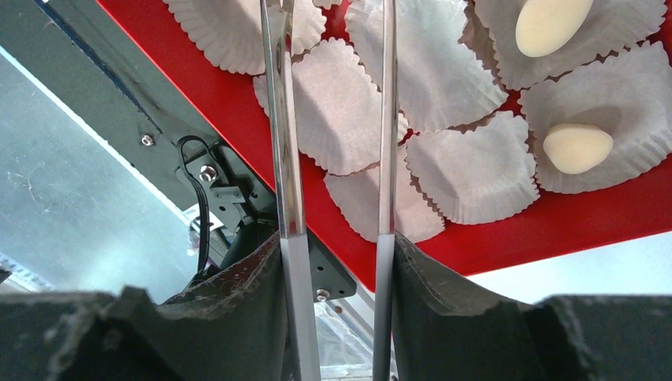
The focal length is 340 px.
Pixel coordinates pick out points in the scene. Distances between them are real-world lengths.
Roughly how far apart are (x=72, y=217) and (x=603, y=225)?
48.0 cm

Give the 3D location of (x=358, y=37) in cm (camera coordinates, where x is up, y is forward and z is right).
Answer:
(8.3, 18.4, 1.1)

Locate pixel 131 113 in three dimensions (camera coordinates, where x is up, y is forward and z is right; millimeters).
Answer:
(60, 260, -159)

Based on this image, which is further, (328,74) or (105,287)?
(105,287)

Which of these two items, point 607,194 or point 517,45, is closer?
point 517,45

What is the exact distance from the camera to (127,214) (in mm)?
349

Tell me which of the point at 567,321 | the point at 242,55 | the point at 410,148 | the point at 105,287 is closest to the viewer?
the point at 567,321

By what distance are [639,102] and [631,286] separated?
18.7 centimetres

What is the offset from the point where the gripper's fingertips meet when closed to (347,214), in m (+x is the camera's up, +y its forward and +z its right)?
(0.000, 0.111, 0.007)

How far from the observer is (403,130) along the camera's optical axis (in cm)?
22.2

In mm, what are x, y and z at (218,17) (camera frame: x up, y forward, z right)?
(100, 196, -70)

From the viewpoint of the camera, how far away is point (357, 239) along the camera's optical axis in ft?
0.870

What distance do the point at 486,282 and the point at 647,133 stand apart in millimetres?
177

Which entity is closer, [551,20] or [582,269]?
[551,20]

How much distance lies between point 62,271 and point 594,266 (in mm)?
621

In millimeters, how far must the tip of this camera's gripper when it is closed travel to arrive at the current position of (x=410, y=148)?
98

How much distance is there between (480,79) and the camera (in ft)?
0.591

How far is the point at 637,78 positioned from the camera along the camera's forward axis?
0.167 meters

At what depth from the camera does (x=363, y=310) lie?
38.2cm

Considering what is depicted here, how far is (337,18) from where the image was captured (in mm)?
183

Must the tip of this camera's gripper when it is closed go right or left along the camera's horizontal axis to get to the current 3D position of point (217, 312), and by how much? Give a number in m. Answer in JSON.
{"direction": "left", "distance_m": 0.021}

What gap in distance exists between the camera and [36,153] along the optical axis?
1.035ft

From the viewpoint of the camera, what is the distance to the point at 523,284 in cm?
30.8

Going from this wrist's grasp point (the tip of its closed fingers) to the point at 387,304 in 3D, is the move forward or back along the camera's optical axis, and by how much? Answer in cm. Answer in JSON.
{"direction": "back", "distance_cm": 3.3}

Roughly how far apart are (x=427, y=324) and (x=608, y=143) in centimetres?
18.5

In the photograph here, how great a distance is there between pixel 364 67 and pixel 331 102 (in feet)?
0.149

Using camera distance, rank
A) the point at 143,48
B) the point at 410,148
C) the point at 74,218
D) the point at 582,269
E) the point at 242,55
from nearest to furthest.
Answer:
1. the point at 143,48
2. the point at 242,55
3. the point at 410,148
4. the point at 582,269
5. the point at 74,218
